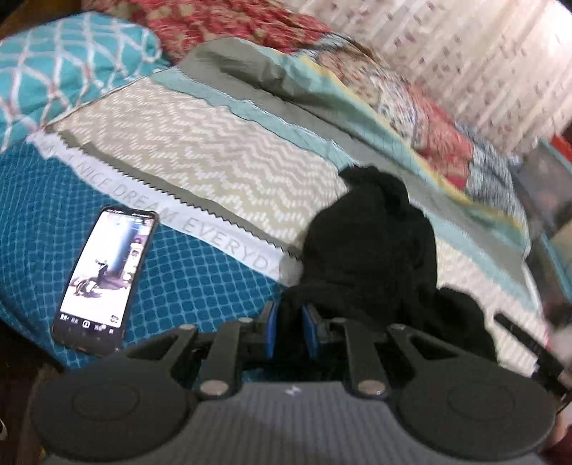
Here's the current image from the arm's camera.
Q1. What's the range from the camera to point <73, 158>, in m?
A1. ~0.250 m

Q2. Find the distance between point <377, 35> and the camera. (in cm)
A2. ~92.1 cm

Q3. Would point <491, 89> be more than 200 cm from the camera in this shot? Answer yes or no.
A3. no

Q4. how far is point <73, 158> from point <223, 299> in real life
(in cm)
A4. ~28.2 cm

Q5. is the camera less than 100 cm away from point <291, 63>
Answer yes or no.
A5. yes

